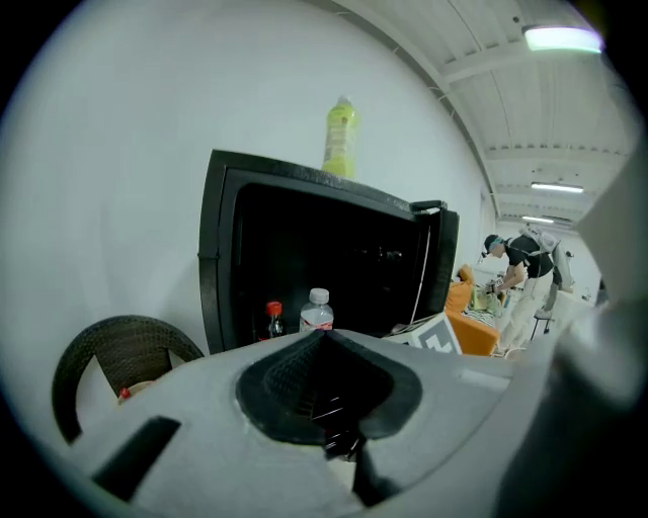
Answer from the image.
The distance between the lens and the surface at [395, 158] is 77 cm.
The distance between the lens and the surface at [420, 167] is 91 cm.
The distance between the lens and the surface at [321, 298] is 31 cm.
